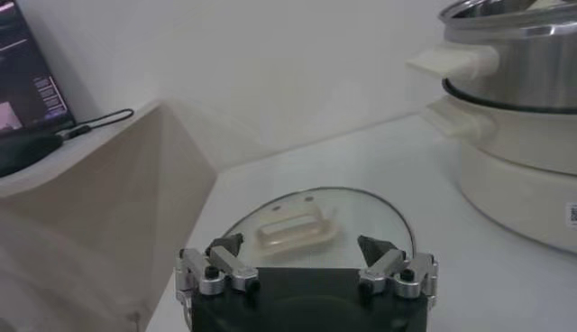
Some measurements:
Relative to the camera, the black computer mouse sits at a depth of 0.404m.
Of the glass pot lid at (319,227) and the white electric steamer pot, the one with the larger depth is the glass pot lid.
